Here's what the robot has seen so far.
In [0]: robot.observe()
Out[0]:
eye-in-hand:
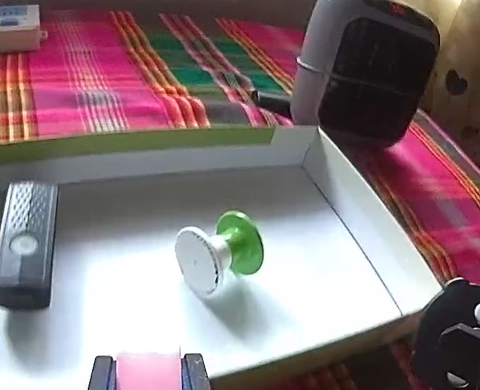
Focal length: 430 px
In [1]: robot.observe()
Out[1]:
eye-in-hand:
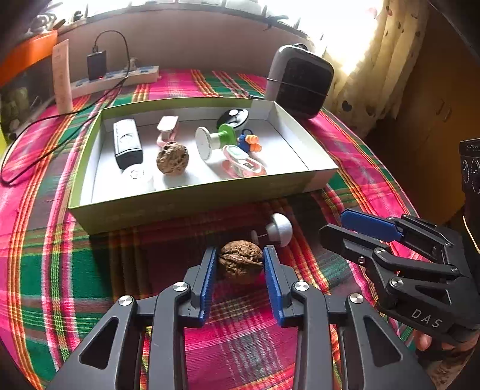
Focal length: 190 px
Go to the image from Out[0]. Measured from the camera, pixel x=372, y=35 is 30.3 centimetres away.
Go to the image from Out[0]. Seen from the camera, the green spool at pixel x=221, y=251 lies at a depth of 19.3 centimetres.
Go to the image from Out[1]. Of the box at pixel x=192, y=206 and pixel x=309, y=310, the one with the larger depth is the box at pixel x=192, y=206.
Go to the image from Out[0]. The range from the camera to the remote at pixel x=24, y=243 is 17.1 centimetres.
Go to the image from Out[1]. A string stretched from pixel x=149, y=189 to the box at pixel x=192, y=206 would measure 3.8 centimetres.
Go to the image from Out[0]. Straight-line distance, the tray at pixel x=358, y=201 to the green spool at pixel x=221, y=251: 11.8 centimetres.
